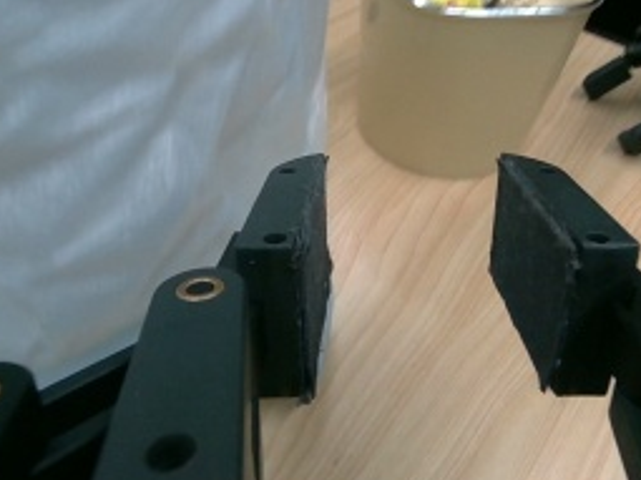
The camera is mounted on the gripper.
Question: What is the true 3D distance from the point at x=619, y=312 to the point at x=49, y=267?
Answer: 96 millimetres

Question: In three-dimensional space, how far apart are the point at x=338, y=101 and the point at x=164, y=79?
Answer: 361 millimetres

Question: Work out how far the point at x=612, y=204 is from the camera's viewpoint.
Answer: 378 millimetres

Question: Determine whether the point at x=49, y=267 is located at a distance greater than 40 millimetres from the camera. Reply YES or NO.
Answer: YES

Question: Can you tell me which is farther away, the point at x=164, y=79 or the point at x=619, y=312?
Answer: the point at x=164, y=79

Question: Of the point at x=574, y=390 and the point at x=338, y=101, which is a longer way from the camera?
Answer: the point at x=338, y=101

Question: Estimate the distance from the camera to the point at x=69, y=71.
Answer: 88 millimetres

